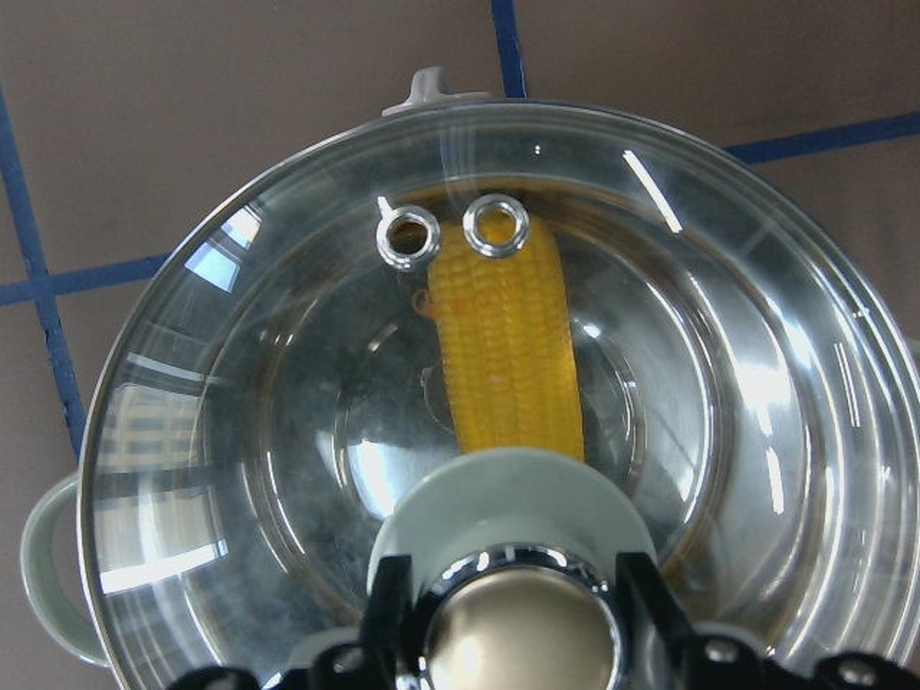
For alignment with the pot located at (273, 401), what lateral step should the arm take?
Left by 8 centimetres.

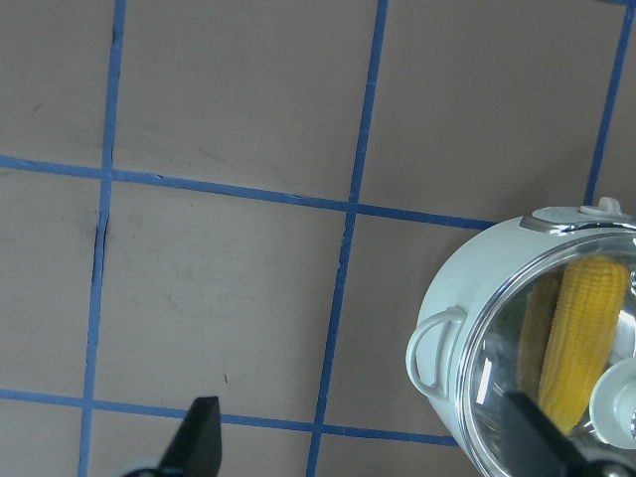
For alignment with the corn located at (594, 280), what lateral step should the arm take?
Right by 22 centimetres.

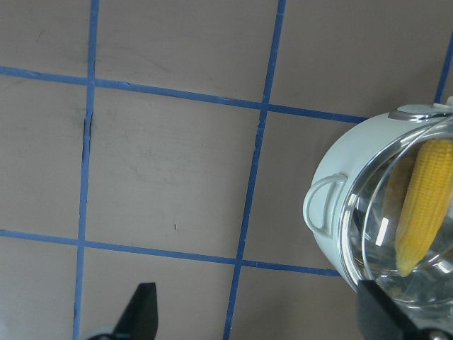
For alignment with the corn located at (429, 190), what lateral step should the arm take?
Right by 23 centimetres.

